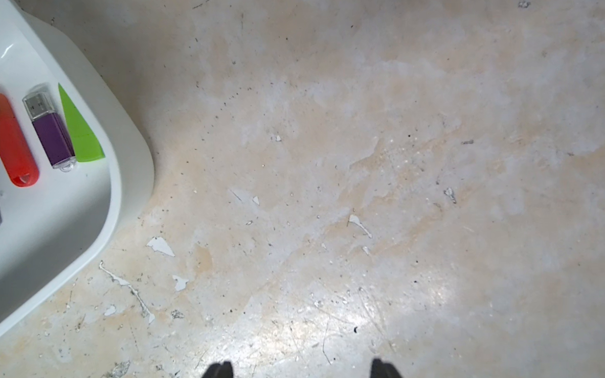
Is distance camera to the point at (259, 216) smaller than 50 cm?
yes
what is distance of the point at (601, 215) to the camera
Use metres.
roughly 0.242 m
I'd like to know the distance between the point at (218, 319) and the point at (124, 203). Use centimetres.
roughly 11.6 cm
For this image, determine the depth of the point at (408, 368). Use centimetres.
roughly 25.8 cm
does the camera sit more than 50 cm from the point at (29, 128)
no
